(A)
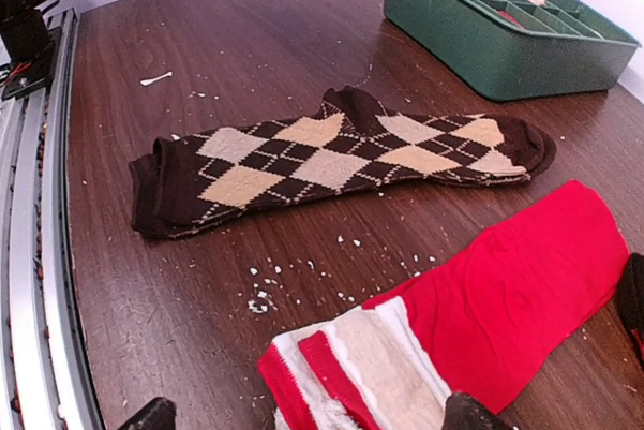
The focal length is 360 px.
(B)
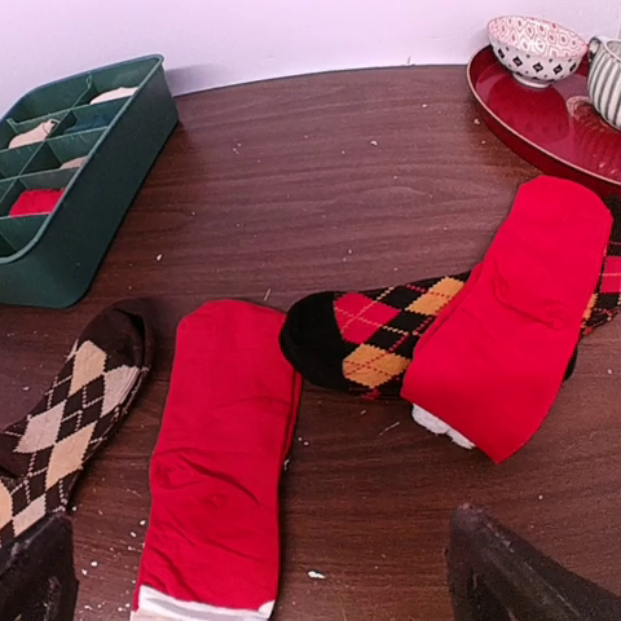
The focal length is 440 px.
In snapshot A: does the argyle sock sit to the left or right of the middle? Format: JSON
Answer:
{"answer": "left"}
